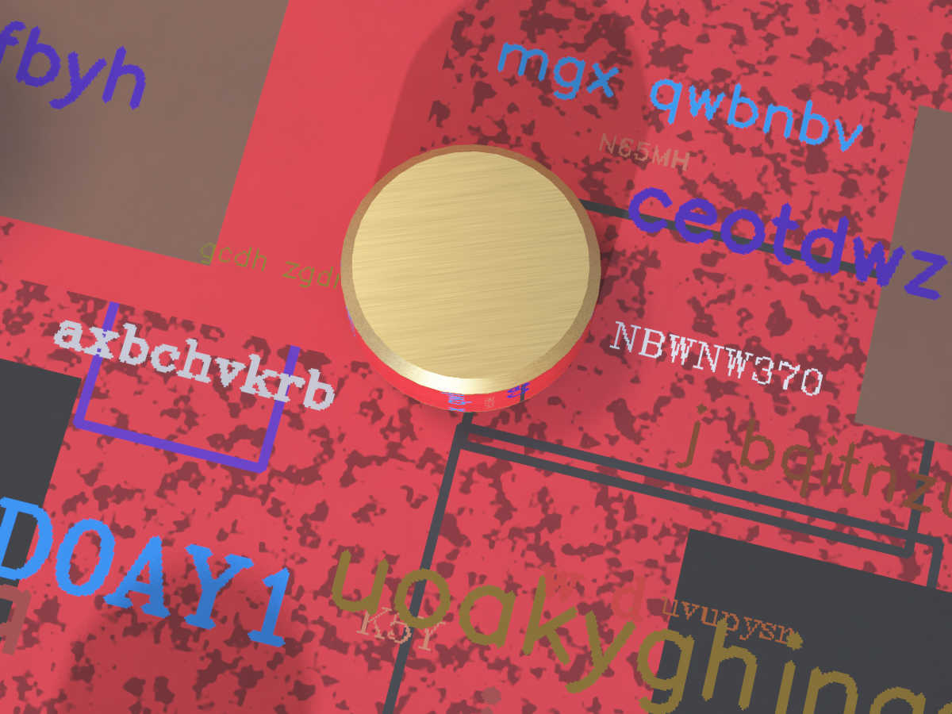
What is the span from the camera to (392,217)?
0.61 m

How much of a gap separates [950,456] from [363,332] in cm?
20.1

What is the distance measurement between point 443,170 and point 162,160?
0.11 m

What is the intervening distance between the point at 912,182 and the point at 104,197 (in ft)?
0.92

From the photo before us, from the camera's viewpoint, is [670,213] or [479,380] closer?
[479,380]

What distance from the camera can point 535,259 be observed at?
60.7cm

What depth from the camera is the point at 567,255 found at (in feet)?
1.99

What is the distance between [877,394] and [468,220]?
151 mm

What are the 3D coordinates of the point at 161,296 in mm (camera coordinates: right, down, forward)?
(-108, -21, 640)

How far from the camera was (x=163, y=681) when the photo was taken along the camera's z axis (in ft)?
2.00

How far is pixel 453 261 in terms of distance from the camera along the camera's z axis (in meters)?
0.61

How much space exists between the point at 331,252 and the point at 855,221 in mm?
181

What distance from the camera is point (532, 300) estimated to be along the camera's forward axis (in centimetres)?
60.3

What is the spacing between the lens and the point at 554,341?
600 mm

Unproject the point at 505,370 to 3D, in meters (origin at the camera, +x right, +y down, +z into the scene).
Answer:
(0.009, 0.004, 0.597)

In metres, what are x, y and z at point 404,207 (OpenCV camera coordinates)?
(-0.023, -0.049, 0.611)

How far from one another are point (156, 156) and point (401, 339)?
12.0 cm

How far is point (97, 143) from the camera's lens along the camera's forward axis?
653 millimetres

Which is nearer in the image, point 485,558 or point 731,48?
point 485,558

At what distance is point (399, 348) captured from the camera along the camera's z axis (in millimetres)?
599
